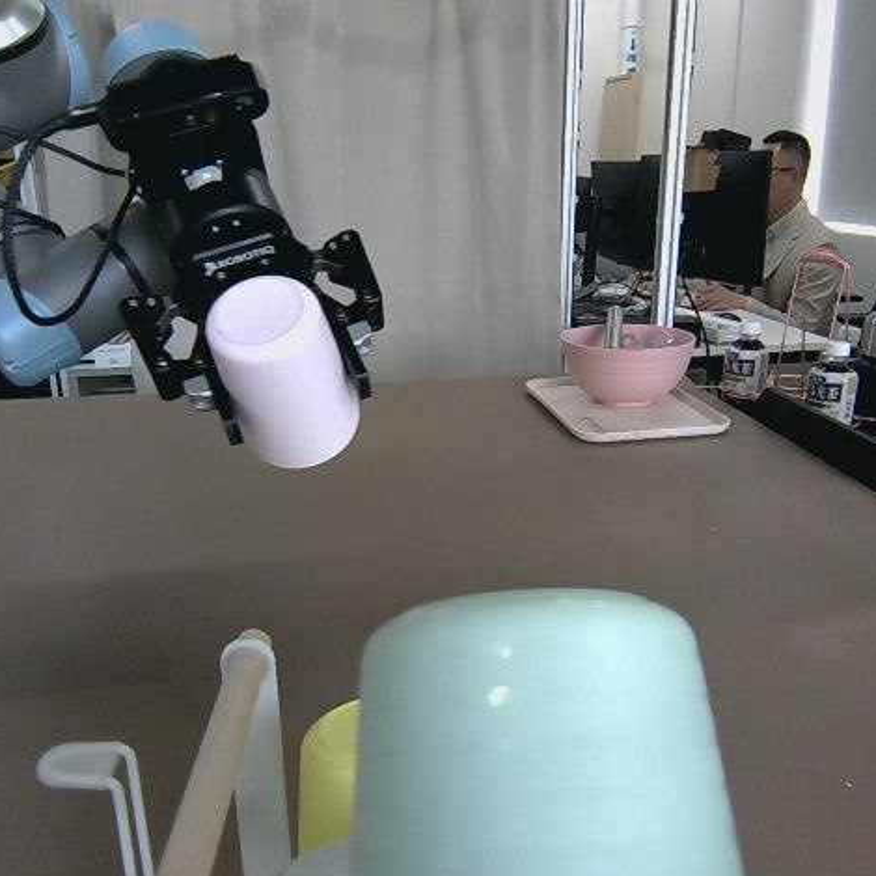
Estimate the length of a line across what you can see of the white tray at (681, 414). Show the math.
Real size ~ 25.7 cm
Edge pixels: (544, 405), (727, 426)
Apparent size = sqrt((727 - 544)**2 + (426 - 405)**2) = 184 px
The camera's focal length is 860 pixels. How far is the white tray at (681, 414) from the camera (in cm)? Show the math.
Depth = focal length * real size / apparent size = 860 * 25.7 / 184 = 120.1 cm
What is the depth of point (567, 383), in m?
1.387
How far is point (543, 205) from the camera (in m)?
1.956
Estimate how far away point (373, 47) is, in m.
1.817
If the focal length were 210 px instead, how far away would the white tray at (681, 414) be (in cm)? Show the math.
Depth = focal length * real size / apparent size = 210 * 25.7 / 184 = 29.3 cm
